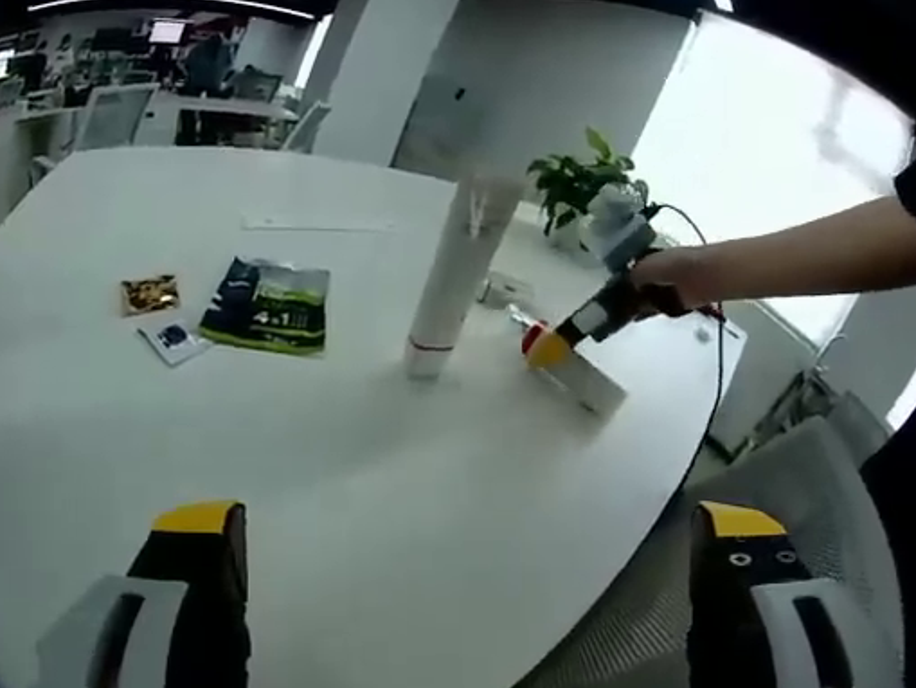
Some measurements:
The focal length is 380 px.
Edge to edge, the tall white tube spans 4 cm.
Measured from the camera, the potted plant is 99 cm away.
